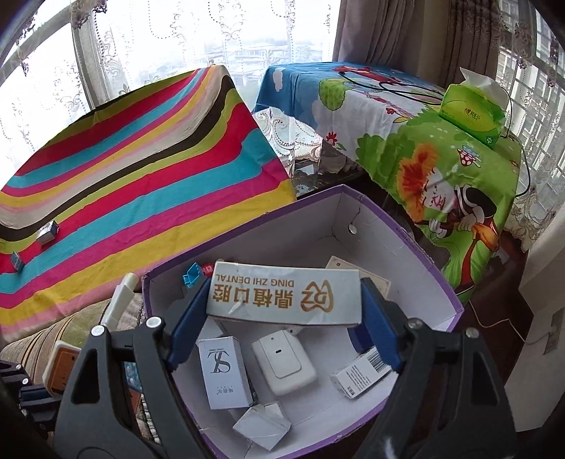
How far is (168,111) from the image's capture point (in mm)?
489

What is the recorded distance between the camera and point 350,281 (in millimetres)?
103

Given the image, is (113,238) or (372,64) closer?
(113,238)

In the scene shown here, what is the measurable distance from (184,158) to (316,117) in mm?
303

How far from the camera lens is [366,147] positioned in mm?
370

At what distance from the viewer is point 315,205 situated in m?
0.297

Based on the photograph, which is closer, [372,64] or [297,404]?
[297,404]

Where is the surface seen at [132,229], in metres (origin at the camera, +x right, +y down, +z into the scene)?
(-0.230, 0.014, 0.268)

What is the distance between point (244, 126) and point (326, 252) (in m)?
0.252

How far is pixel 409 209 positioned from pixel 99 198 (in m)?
0.596

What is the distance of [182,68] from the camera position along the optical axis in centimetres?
51.7

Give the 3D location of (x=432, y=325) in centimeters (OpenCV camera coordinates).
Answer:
(19.5, 14.1, 21.6)

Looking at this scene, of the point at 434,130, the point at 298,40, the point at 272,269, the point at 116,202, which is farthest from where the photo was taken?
the point at 298,40

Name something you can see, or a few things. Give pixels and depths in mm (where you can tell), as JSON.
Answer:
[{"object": "striped tablecloth", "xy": [141, 170], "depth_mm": 372}, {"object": "open purple box", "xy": [406, 244], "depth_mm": 239}, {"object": "green tissue pack", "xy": [471, 113]}, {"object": "cartoon-print table", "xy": [406, 141], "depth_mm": 284}]

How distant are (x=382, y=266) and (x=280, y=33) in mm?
776

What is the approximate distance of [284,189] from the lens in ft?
1.009

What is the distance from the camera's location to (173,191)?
31.8 centimetres

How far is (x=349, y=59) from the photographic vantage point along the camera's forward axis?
64.7 cm
